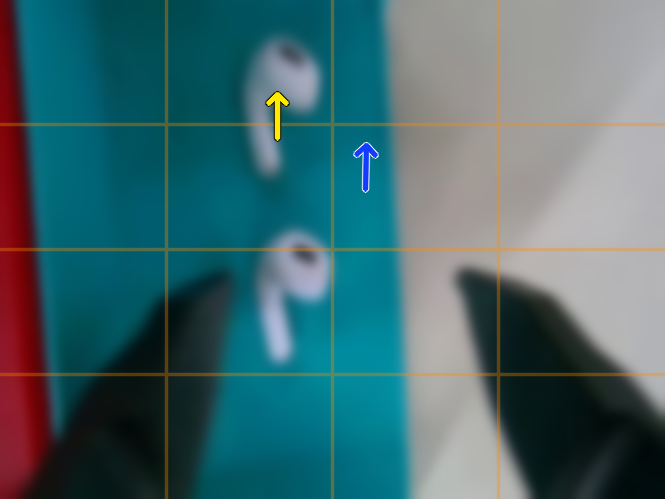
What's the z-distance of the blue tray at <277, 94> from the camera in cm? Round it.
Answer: approx. 13 cm
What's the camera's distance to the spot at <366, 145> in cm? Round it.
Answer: approx. 14 cm
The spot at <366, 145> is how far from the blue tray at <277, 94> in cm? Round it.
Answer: approx. 3 cm
